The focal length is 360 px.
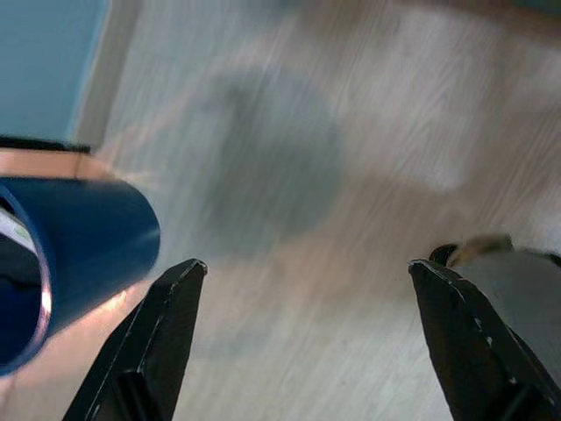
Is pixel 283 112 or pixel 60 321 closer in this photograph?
pixel 60 321

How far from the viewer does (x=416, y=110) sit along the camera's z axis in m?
0.56

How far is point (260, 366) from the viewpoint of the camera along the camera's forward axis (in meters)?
0.69

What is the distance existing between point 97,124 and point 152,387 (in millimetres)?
723

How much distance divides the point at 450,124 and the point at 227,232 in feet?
1.37

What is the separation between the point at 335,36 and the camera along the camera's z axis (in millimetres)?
570

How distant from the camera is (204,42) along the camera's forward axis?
62.7 cm

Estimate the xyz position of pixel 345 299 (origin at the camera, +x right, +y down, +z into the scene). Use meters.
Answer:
(0.109, 0.159, 0.628)

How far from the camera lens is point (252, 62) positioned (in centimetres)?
61.1

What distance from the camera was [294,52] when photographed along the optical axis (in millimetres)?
590

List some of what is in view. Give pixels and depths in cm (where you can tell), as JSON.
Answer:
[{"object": "blue cylinder", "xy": [70, 254]}, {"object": "wooden floor", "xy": [351, 113], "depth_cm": 58.2}]

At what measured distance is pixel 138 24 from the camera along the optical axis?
2.146ft

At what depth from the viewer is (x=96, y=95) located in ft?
2.14

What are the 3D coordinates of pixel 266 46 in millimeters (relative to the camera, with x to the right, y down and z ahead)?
(-28, -272, 600)

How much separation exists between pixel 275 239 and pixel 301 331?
0.583ft

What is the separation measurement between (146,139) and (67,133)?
0.14 meters

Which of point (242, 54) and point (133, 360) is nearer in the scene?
point (133, 360)

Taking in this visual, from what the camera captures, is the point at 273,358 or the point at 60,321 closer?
the point at 60,321
